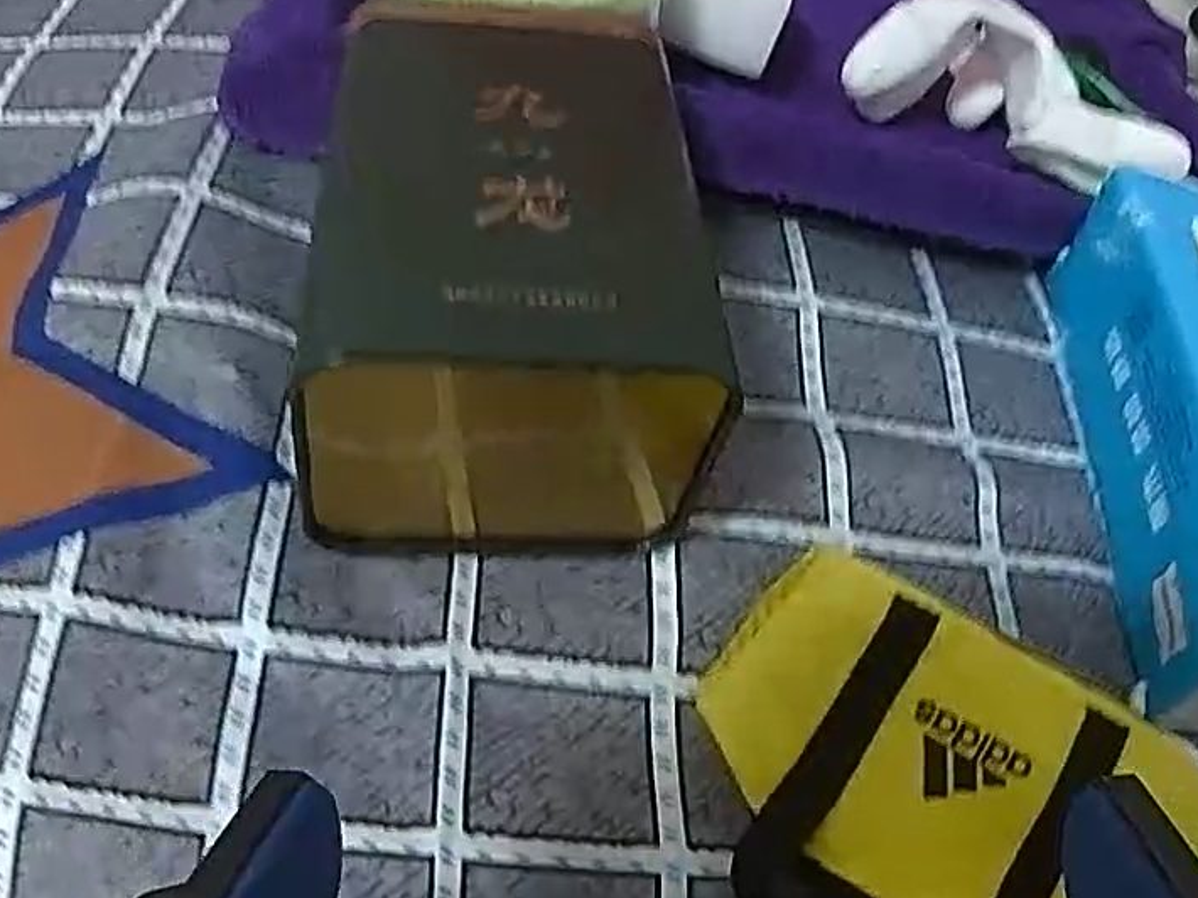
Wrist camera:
Point to the purple towel.
Answer:
(890,147)
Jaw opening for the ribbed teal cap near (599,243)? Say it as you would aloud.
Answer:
Not in the image
Point to the dark green tin.
Answer:
(518,248)
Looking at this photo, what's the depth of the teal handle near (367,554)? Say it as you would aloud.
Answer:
Not visible
